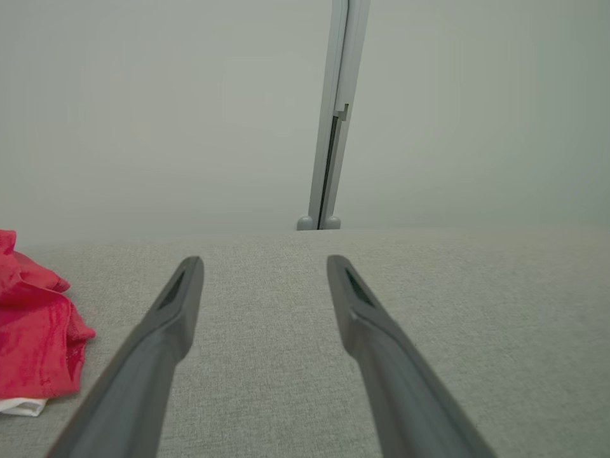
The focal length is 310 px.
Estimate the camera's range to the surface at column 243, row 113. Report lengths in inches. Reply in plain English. The photo places the surface at column 243, row 113 at a depth of 25.7 inches.
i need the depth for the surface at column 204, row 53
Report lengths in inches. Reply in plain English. Relative to the camera, the surface at column 204, row 53 sits at a depth of 23.1 inches.
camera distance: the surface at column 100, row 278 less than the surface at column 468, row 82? Yes
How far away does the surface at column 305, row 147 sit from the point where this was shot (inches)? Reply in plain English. The distance between the lens and the surface at column 305, row 147 is 28.3 inches.
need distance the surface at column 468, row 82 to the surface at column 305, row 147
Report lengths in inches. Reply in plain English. The estimated distance from the surface at column 305, row 147 to the surface at column 468, row 82 is 15.3 inches.
